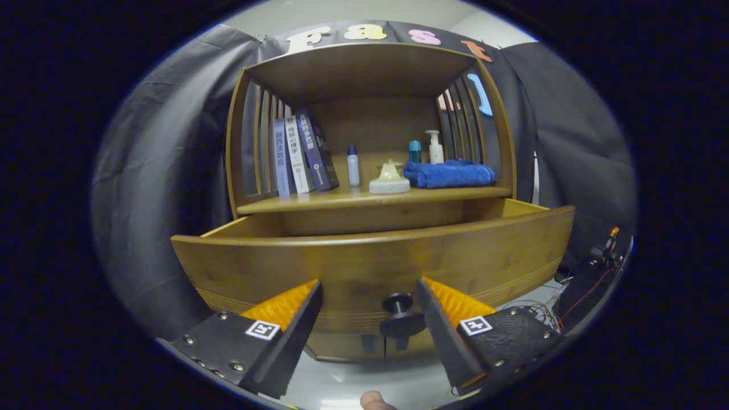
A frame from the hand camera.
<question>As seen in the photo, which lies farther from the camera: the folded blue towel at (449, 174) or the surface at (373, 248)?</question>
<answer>the folded blue towel at (449, 174)</answer>
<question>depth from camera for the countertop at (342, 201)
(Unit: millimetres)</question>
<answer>290 mm</answer>
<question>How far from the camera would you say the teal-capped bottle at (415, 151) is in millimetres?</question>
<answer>515 mm</answer>
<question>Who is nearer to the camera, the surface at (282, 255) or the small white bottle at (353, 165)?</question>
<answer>the surface at (282, 255)</answer>
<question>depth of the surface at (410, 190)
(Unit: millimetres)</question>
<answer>341 mm</answer>
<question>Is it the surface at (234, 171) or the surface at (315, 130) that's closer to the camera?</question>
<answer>the surface at (234, 171)</answer>
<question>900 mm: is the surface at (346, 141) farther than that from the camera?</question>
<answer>no</answer>
